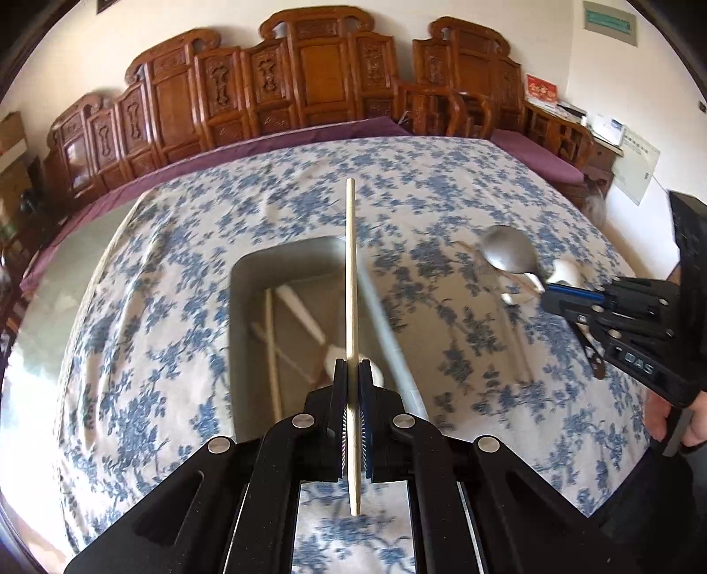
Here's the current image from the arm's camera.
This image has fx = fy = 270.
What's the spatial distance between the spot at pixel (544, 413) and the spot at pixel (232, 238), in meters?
about 0.430 m
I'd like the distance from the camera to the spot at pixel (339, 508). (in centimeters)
about 15.8 cm
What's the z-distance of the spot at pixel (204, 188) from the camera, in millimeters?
about 470 mm
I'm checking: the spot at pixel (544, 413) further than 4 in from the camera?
yes
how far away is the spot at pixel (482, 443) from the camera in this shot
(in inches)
about 2.4 in
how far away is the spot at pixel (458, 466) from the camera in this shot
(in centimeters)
about 6.1 cm
